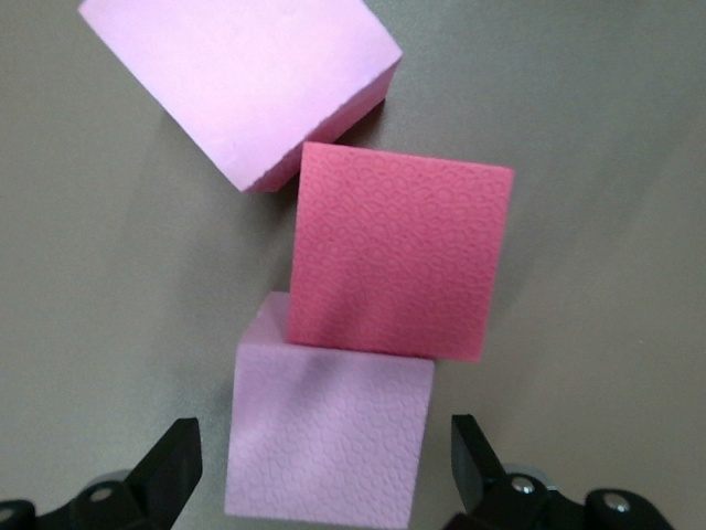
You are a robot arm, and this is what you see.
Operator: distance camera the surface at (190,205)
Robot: 7.0 inches
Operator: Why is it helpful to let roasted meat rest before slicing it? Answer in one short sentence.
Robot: Resting helps the meat keep more of its juices when it is cut.
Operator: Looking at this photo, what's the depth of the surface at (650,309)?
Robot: 7.5 inches
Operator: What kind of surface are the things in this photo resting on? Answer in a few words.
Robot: A plain, smooth grey surface
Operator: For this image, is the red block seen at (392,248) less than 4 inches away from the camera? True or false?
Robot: False
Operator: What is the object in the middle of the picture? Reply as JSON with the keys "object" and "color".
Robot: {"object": "block", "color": "dark pink"}
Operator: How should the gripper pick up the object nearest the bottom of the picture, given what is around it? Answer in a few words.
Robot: Move the overlapping one first, then grip gently
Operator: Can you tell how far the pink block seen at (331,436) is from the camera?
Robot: 5.2 inches
